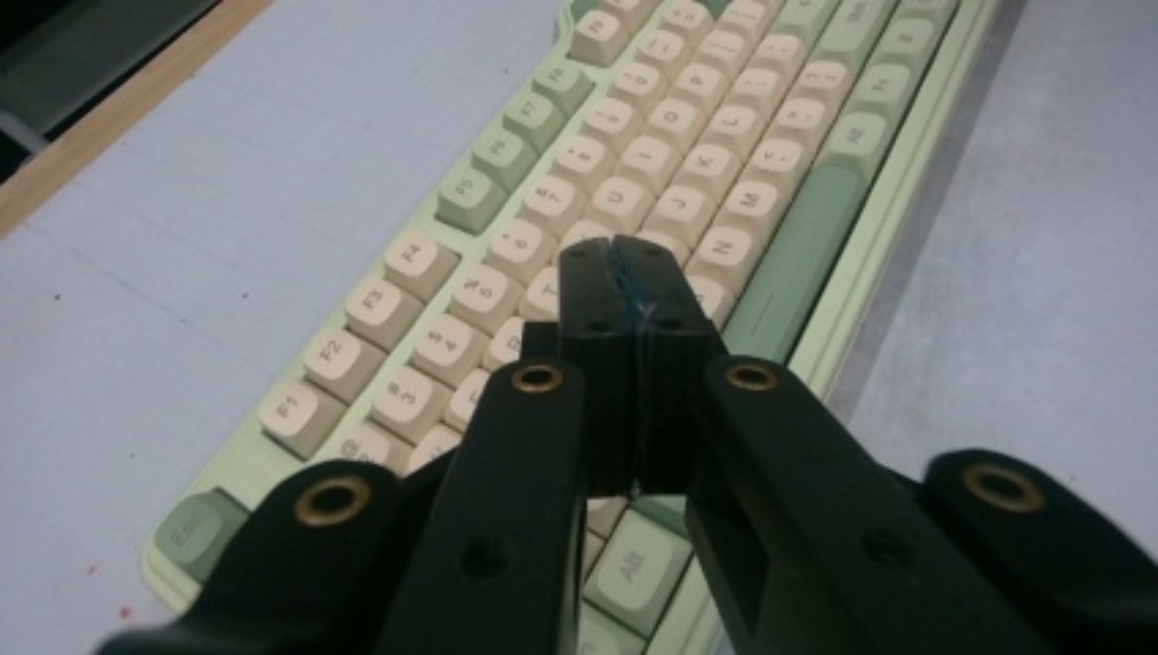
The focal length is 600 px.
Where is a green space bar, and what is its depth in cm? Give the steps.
Pixel: (785, 285)
Opposite edges: (769, 249), (825, 277)
Span in pixels = √((825 - 769)² + (277 - 249)²) = 63 px
True span ≈ 1.7 cm
Distance = focal length · true span / span in pixels = 600 · 1.7 / 63 = 16.2 cm
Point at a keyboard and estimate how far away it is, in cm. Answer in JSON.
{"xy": [716, 129], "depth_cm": 19.1}
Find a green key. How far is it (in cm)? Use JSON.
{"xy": [198, 528], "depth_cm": 15.1}
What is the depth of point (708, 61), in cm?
20.9
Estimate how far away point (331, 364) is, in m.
0.17
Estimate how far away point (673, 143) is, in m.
0.20
